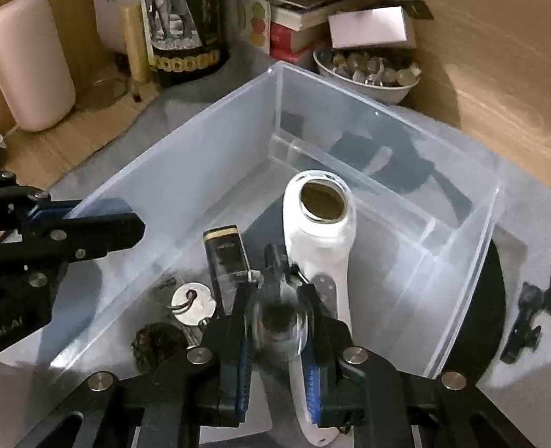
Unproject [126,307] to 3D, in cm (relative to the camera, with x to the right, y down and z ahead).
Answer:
(-9.0, 5.1, 17.5)

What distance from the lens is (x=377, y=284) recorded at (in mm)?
192

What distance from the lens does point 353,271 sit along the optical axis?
196mm

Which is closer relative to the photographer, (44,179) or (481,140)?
(44,179)

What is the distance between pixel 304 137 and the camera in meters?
0.229

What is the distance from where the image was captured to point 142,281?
0.185 meters

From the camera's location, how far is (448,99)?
30.2 cm

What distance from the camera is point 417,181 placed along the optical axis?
0.190 meters

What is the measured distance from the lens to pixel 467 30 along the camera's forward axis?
0.777 ft

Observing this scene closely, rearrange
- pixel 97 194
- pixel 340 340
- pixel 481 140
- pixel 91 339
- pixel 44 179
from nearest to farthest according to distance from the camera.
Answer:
pixel 340 340, pixel 97 194, pixel 91 339, pixel 44 179, pixel 481 140

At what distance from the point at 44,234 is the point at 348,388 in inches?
4.69

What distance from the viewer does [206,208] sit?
8.46 inches

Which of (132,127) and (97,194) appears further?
(132,127)

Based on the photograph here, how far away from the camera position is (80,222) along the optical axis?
117mm

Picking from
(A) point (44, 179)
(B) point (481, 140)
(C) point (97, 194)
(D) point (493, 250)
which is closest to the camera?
(C) point (97, 194)

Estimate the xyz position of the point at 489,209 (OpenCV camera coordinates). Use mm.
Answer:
(113, -7, 142)

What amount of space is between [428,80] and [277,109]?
205 mm

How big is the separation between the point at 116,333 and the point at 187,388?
12.4cm

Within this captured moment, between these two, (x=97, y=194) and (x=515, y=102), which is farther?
(x=515, y=102)

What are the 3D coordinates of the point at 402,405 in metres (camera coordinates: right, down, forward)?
(0.029, 0.042, 0.061)

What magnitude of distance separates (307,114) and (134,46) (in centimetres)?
23.2

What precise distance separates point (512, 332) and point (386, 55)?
0.264 meters

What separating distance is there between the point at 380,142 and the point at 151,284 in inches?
6.59
